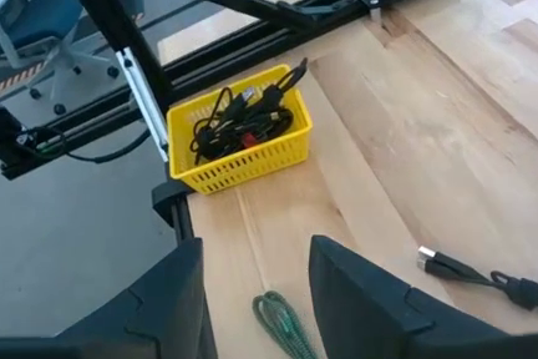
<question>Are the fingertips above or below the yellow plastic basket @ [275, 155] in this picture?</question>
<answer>Below</answer>
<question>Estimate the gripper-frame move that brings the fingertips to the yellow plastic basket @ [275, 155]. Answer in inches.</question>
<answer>Right: 1.7 in, then down: 2.5 in, then forward: 12.2 in</answer>
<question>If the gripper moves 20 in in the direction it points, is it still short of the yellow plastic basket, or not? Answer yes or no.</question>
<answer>No</answer>
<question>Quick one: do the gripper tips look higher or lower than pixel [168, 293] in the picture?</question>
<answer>Higher</answer>
